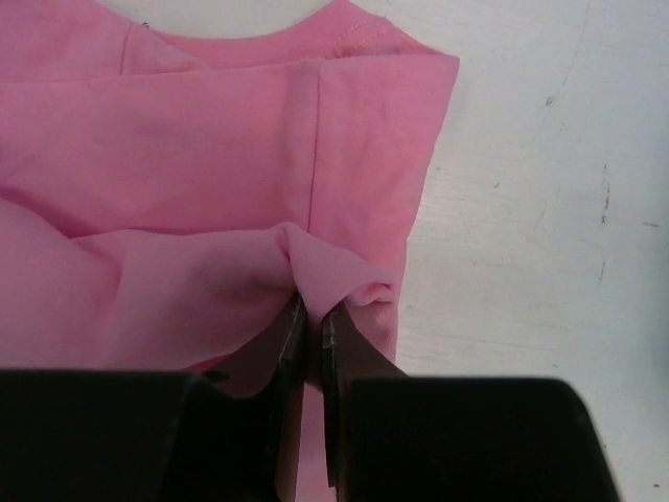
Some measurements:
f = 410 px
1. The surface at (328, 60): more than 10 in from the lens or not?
No.
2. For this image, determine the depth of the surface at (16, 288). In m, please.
Approximately 0.168 m.
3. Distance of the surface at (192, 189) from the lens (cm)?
Approximately 18.6 cm.
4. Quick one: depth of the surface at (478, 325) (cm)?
Approximately 22.9 cm.
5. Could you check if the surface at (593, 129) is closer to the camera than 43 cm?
Yes.
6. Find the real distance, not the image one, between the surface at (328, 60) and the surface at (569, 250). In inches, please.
Approximately 6.5 in.
